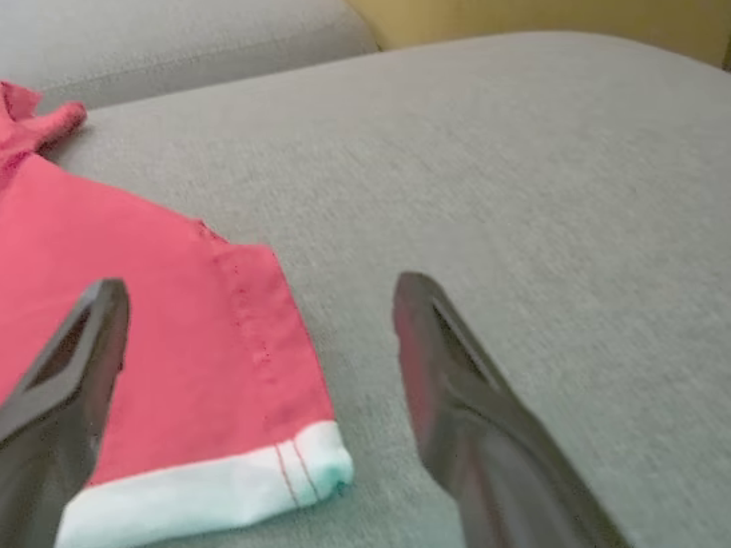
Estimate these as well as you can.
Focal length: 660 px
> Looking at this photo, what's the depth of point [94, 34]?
22.3in
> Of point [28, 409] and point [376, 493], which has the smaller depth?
point [28, 409]
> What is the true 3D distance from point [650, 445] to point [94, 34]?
22.2in
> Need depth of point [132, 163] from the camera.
12.2in
